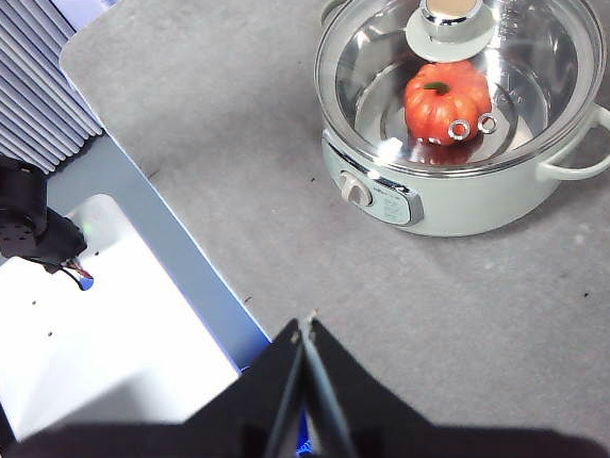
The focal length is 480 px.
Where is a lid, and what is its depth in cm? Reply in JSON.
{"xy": [381, 48], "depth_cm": 50.5}
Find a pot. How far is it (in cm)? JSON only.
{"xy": [457, 203], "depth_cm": 40.7}
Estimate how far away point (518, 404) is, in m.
0.420
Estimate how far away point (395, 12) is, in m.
0.480
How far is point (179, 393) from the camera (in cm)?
49.2
